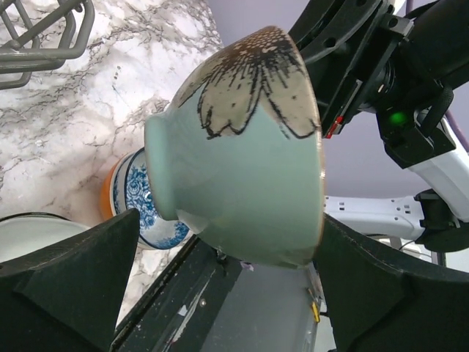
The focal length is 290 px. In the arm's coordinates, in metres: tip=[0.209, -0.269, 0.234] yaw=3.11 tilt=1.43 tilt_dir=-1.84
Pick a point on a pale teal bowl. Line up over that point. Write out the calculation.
Pale teal bowl: pixel (233, 153)
Spot straight below the gripper: (15, 253)
Offset right in the picture ≈ -0.041 m (measured parallel to the ground, though from here the point appears right of the landing spot)
Offset up in the picture ≈ 0.008 m
Picture right, in the arm's axes = (cos(yaw), sin(yaw)) = (cos(3.11), sin(3.11)) = (-1.000, 0.032)
Picture up, in the arm's axes = (-sin(yaw), cos(yaw)) = (-0.032, -1.000)
Move = offset right · picture right + offset up · picture up = -0.041 · (-1.000, 0.032) + 0.008 · (-0.032, -1.000) = (0.041, -0.009) m
Goal = tip + move = (0.209, -0.269) + (0.041, -0.009) = (0.250, -0.278) m
Length of the move = √(0.041² + (-0.009)²) = 0.042 m
Lined up to begin with (within 0.02 m)? 0.042 ≥ 0.02, so no
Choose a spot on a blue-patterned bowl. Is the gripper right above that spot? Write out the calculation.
Blue-patterned bowl: pixel (160, 234)
Spot straight below the gripper: (15, 253)
Offset right in the picture ≈ 0.096 m
Offset up in the picture ≈ 0.028 m
Picture right, in the arm's axes = (cos(yaw), sin(yaw)) = (cos(3.11), sin(3.11)) = (-1.000, 0.032)
Picture up, in the arm's axes = (-sin(yaw), cos(yaw)) = (-0.032, -1.000)
Move = offset right · picture right + offset up · picture up = 0.096 · (-1.000, 0.032) + 0.028 · (-0.032, -1.000) = (-0.097, -0.025) m
Goal = tip + move = (0.209, -0.269) + (-0.097, -0.025) = (0.112, -0.294) m
Length of the move = √((-0.097)² + (-0.025)²) = 0.100 m
Lined up (within 0.02 m)? 0.100 ≥ 0.02, so no
